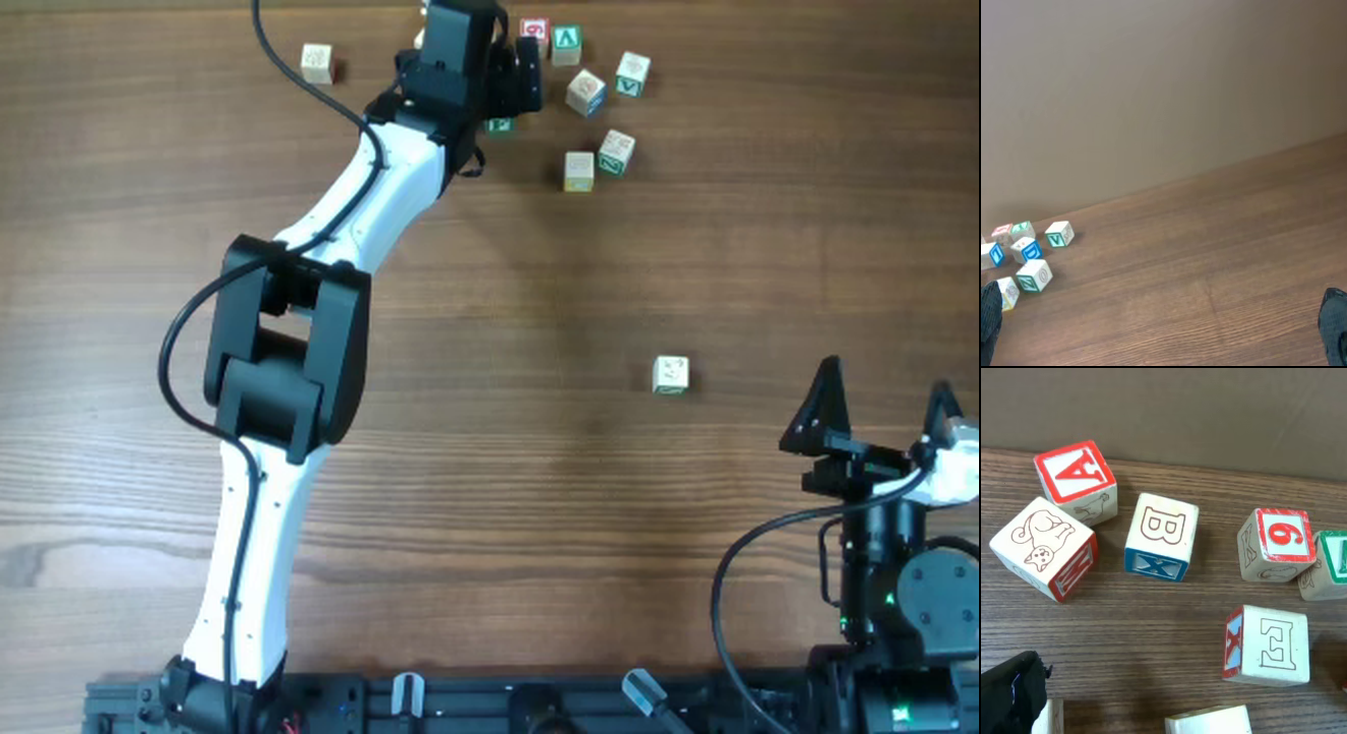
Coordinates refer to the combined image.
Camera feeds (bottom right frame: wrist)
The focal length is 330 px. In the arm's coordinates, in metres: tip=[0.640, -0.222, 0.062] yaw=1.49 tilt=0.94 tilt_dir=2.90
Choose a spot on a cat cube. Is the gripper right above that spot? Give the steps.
Cat cube: pixel (1043, 548)
Where the gripper would land: (1169, 687)
Offset right in the image ≈ -0.060 m
Offset up in the image ≈ 0.049 m
Image right, in the arm's axes = (cos(yaw), sin(yaw)) = (cos(1.49), sin(1.49)) = (0.081, 0.997)
Image up, in the arm's axes = (-sin(yaw), cos(yaw)) = (-0.997, 0.081)
Move = offset right · image right + offset up · image up = -0.060 · (0.081, 0.997) + 0.049 · (-0.997, 0.081) = (-0.054, -0.056) m
Goal = tip + move = (0.640, -0.222) + (-0.054, -0.056) = (0.586, -0.278) m
Length of the move = √((-0.054)² + (-0.056)²) = 0.078 m
Lined up (within 0.02 m)? 0.078 ≥ 0.02, so no
